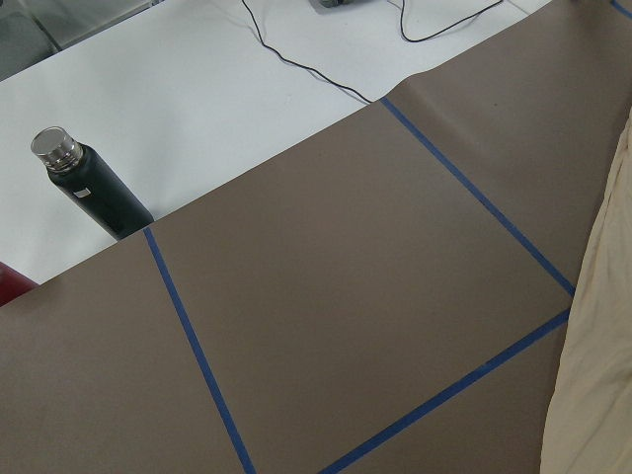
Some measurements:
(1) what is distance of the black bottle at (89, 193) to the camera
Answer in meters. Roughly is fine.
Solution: I'd say 0.64 m.
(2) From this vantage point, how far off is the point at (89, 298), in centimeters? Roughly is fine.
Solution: 61 cm, roughly.
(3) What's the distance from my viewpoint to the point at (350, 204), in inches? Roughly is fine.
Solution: About 24 in from the camera.
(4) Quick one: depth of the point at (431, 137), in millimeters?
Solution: It's roughly 652 mm from the lens.
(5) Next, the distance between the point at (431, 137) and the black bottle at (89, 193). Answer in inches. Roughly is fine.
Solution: I'd say 19 in.
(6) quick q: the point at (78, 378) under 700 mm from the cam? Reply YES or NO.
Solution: YES
